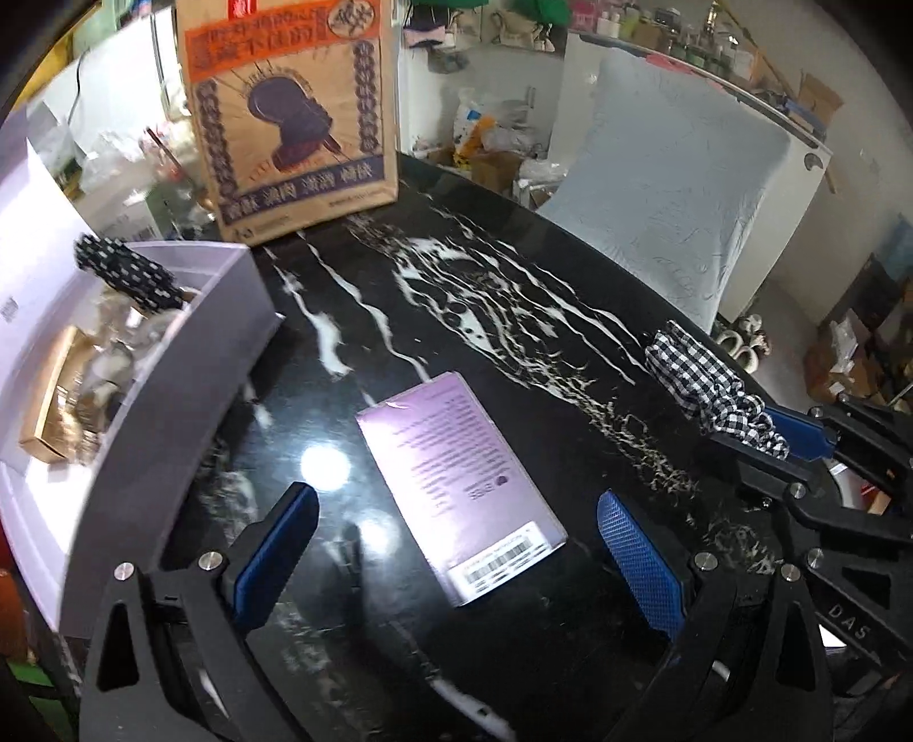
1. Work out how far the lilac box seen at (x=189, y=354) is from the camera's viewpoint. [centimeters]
Approximately 12.9 cm.
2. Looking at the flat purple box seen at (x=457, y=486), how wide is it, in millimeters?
Approximately 51 mm.
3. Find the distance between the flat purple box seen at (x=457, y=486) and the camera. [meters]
Approximately 0.132 m.
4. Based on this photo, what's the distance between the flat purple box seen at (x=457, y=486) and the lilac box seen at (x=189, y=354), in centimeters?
Approximately 13.6 cm.
